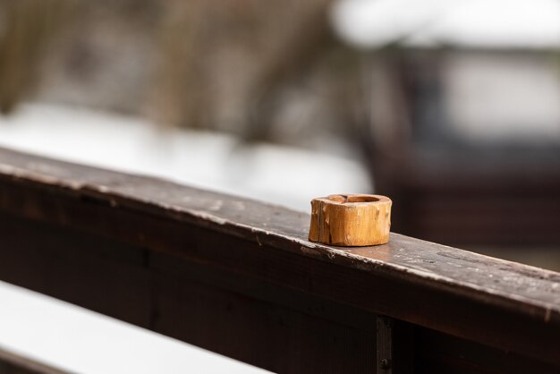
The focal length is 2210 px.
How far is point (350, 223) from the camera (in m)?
2.487
